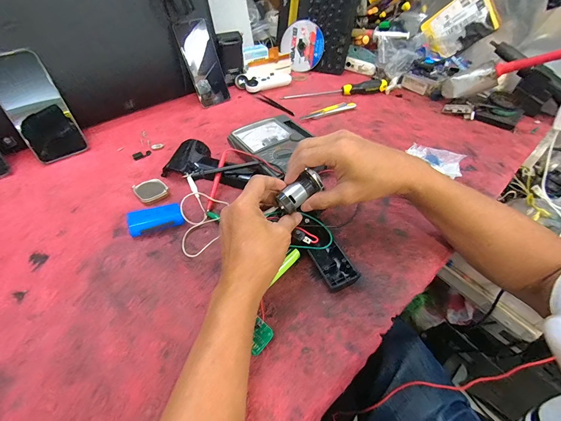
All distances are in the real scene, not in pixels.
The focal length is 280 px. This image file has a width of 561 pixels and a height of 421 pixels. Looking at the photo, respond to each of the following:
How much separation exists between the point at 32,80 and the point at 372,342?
0.601 m

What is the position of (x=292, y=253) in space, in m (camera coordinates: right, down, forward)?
(0.014, 0.052, 0.343)

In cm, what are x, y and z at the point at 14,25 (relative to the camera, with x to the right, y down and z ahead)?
(-43.1, -29.9, 45.8)

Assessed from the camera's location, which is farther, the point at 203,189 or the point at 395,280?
the point at 203,189

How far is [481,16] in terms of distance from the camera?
24.23 inches

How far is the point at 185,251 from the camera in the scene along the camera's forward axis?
0.351 metres

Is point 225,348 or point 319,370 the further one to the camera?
point 319,370

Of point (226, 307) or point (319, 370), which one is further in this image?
point (319, 370)

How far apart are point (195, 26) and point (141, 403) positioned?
0.620m

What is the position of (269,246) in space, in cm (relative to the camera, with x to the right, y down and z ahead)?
(-1.1, 3.5, 27.5)

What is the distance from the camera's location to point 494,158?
1.659 feet

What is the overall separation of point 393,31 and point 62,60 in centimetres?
71.6

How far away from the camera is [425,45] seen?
69.8 centimetres

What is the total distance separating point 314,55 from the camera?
720 millimetres

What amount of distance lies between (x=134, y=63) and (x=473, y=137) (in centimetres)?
68.2

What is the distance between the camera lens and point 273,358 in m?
0.271

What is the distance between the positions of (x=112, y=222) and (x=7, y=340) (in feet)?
0.508

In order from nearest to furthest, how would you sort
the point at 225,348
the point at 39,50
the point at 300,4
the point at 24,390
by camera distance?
the point at 225,348, the point at 24,390, the point at 39,50, the point at 300,4

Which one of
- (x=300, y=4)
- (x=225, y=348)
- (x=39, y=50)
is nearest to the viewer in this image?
(x=225, y=348)

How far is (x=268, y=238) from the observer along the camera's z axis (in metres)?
0.278

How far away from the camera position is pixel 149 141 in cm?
52.5

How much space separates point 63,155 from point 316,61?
59.5 cm

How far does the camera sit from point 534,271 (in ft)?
1.021
